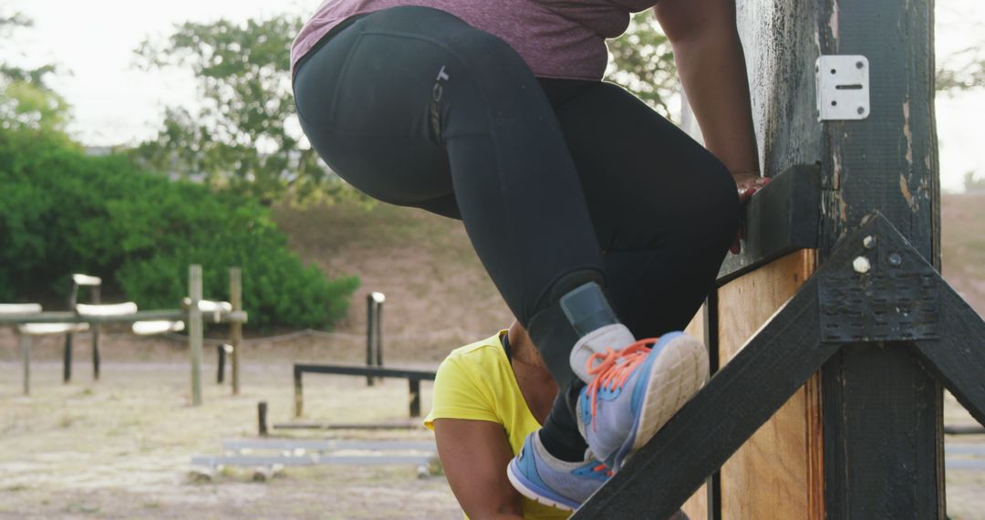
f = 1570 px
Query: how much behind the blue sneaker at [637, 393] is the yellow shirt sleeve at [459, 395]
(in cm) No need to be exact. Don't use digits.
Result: One hundred seventeen centimetres.
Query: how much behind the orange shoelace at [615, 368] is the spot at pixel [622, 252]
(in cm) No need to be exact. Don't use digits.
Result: Thirty-seven centimetres.
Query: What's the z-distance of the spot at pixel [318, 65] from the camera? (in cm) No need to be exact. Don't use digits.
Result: Two hundred sixteen centimetres.
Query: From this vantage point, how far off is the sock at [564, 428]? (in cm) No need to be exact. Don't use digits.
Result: Two hundred fifteen centimetres.
